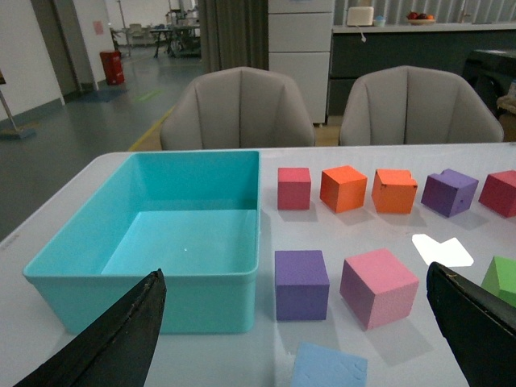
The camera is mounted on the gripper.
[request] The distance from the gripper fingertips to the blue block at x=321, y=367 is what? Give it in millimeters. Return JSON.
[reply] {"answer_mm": 209}
